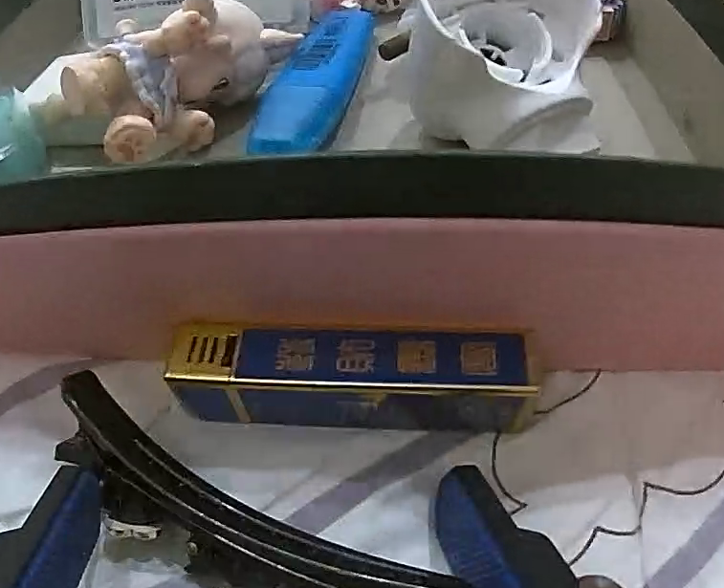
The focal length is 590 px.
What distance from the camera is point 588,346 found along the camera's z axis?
124 mm

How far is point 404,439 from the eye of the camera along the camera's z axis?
12.5cm

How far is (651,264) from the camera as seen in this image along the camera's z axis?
104mm

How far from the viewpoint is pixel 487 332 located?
0.121 meters

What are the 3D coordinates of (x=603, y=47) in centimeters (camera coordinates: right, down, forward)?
(10.7, -10.5, 22.4)

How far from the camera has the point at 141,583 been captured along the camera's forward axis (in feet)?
0.343

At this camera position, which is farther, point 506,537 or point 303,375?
point 303,375

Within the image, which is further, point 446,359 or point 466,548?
point 446,359

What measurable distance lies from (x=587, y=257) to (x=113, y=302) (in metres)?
0.099

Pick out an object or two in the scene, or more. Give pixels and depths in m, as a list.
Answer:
- blue-and-gold rectangular packet (353, 376): 0.117 m
- long curved black hair clip (267, 533): 0.101 m

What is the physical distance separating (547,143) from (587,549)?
9.7 cm

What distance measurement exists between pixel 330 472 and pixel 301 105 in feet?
0.357

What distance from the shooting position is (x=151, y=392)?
13.4 cm

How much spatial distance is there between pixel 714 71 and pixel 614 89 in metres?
0.054

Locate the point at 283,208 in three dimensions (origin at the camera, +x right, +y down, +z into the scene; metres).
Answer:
(-0.013, -0.015, 0.102)

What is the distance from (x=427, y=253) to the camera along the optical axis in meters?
0.107

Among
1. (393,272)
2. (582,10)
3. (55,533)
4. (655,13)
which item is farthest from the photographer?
(655,13)

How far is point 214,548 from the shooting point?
10.2cm
